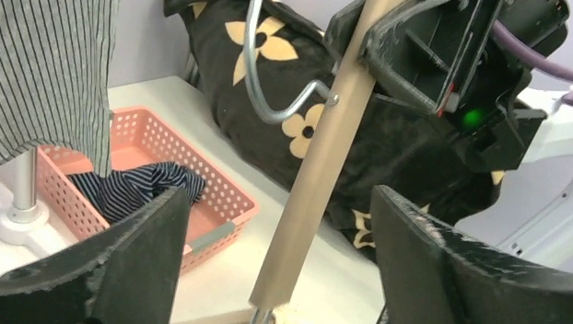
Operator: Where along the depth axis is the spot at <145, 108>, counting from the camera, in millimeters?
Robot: About 690 mm.
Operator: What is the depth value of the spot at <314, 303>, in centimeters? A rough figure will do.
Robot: About 60 cm.
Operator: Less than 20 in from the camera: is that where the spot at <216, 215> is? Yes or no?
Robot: No.
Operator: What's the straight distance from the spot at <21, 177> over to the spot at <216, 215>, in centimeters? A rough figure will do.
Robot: About 28 cm.
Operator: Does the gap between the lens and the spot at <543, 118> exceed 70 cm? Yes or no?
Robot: No.
